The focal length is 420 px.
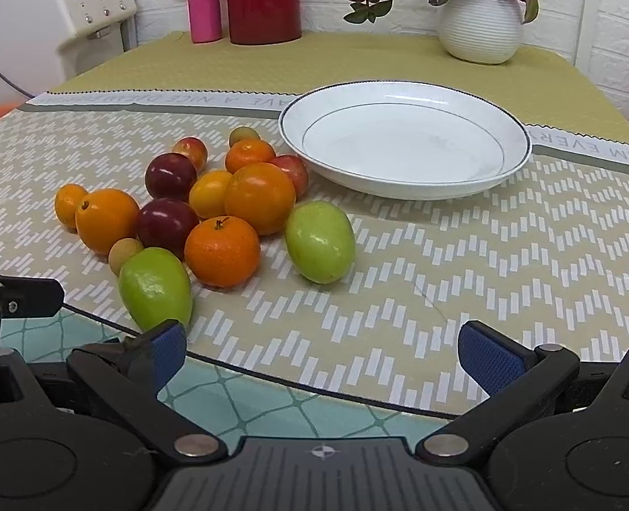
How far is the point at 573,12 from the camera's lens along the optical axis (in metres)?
0.584

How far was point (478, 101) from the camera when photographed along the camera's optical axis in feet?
1.168

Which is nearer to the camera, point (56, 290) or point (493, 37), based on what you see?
point (56, 290)

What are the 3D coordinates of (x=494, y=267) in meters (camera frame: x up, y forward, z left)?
(-0.008, 0.238, -0.107)

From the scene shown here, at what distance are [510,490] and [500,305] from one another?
185 mm

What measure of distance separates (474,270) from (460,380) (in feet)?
0.256

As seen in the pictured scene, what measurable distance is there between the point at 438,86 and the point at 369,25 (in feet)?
1.445

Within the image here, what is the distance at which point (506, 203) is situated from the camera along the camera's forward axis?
0.286 meters

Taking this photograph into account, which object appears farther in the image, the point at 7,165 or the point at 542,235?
the point at 7,165

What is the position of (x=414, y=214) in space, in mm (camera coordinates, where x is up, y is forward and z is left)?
(27, 279, -67)

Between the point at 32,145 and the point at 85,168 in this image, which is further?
the point at 32,145

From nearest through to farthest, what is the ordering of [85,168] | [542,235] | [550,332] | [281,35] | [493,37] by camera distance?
[550,332] → [542,235] → [85,168] → [493,37] → [281,35]

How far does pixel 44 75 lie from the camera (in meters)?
0.713

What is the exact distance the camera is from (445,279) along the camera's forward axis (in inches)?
9.15

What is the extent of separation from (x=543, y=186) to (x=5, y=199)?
47.0 centimetres

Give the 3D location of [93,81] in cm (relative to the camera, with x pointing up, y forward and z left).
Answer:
(26.9, 57.2, 35.6)

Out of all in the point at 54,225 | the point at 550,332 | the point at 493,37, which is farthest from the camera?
the point at 493,37

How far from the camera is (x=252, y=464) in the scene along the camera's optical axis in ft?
0.180

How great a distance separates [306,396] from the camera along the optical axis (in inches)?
7.15

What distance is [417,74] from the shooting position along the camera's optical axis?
51.8cm

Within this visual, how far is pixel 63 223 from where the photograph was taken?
0.886 feet

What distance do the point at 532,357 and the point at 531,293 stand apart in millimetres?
145

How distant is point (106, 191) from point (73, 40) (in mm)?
664
